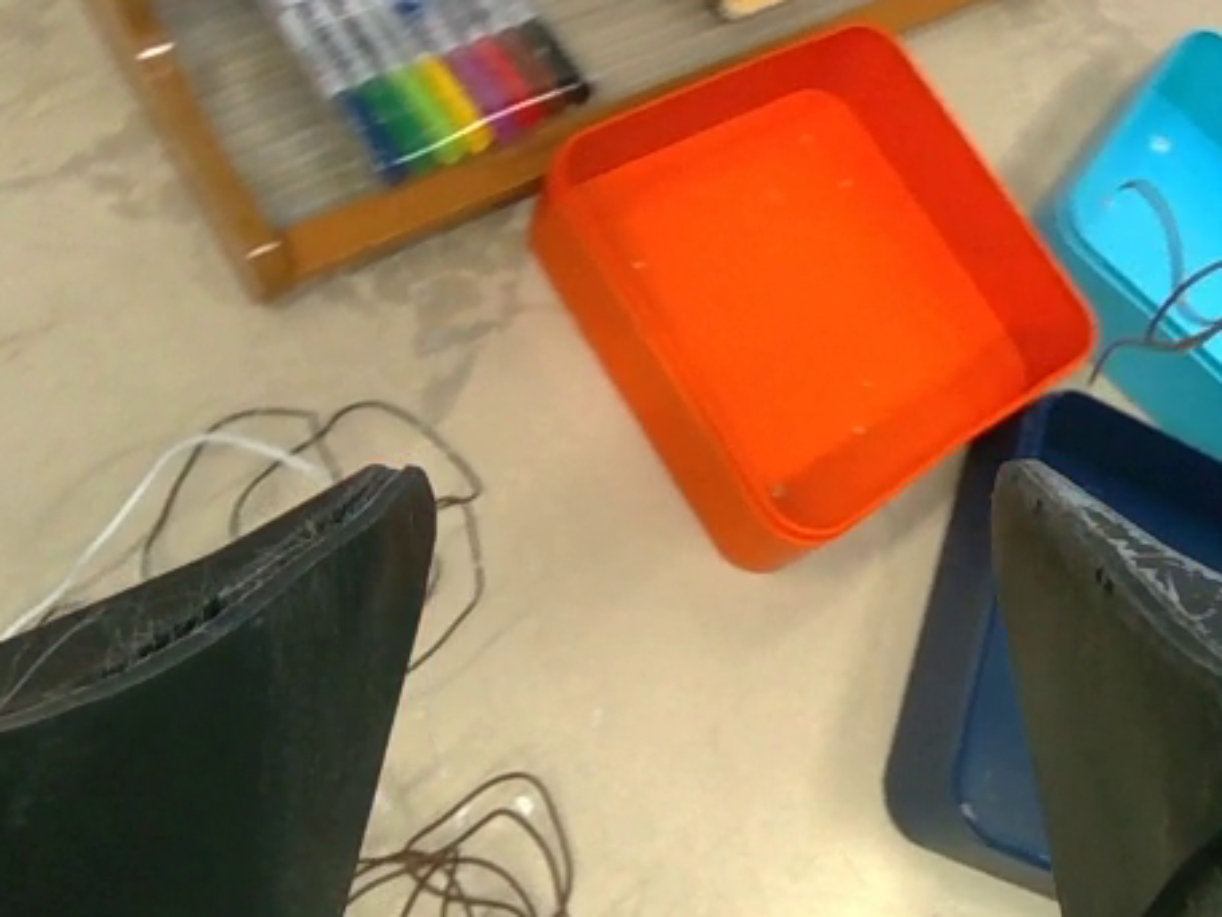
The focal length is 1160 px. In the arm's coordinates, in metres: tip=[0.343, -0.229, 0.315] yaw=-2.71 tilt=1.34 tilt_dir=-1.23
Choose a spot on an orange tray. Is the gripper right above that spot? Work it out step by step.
Orange tray: at (818, 296)
Going straight down, the gripper lands at: (446, 751)
Error right in the image ≈ 0.140 m
Error up in the image ≈ 0.199 m
Image right, in the arm's axes = (cos(yaw), sin(yaw)) = (cos(-2.71), sin(-2.71)) = (-0.908, -0.418)
Image up, in the arm's axes = (-sin(yaw), cos(yaw)) = (0.418, -0.908)
Move = error right × image right + error up × image up = 0.140 × (-0.908, -0.418) + 0.199 × (0.418, -0.908) = (-0.044, -0.239) m
Target = tip + move = (0.343, -0.229) + (-0.044, -0.239) = (0.299, -0.468) m
Distance to move = √((-0.044)² + (-0.239)²) = 0.243 m
Lined up (within 0.02 m)? 0.243 ≥ 0.02, so no
